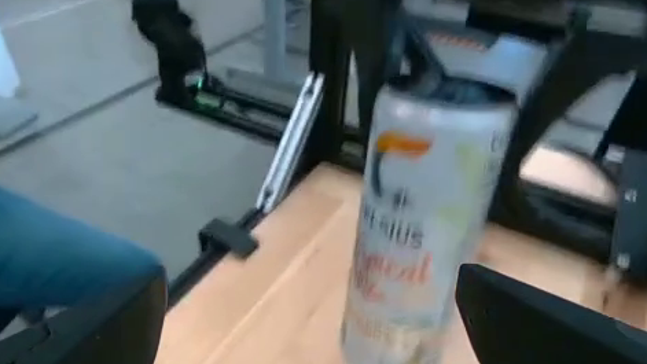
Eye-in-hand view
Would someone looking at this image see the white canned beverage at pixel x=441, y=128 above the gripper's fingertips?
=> Yes.
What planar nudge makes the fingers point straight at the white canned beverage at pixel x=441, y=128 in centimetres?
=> 5.4 centimetres right, 2.3 centimetres up.
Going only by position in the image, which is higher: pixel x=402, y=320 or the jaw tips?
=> The jaw tips.
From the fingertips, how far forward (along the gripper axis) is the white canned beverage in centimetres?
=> 7.5 centimetres.
